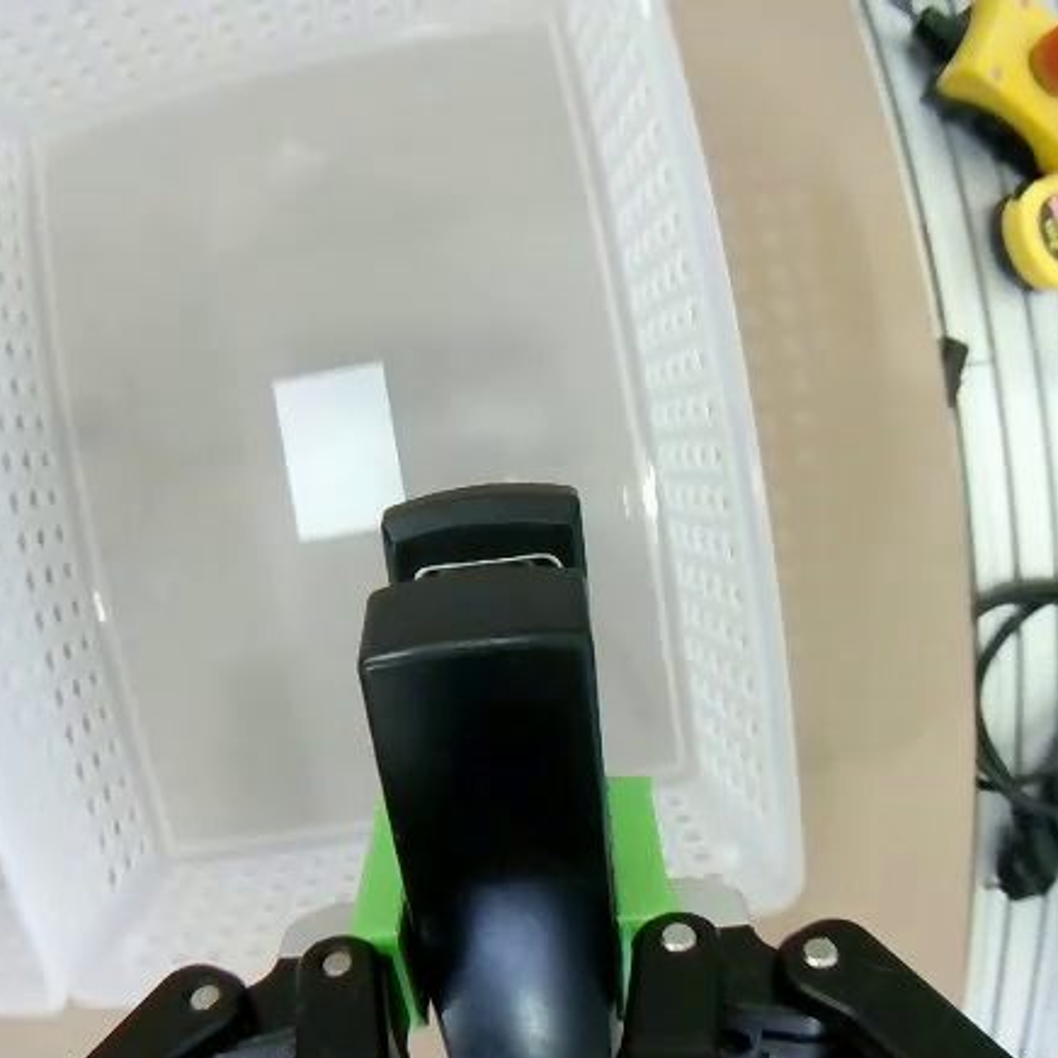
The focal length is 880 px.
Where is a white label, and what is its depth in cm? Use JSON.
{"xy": [336, 413], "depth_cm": 27.0}
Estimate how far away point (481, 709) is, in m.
0.096
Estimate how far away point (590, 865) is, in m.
0.104
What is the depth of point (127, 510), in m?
0.275
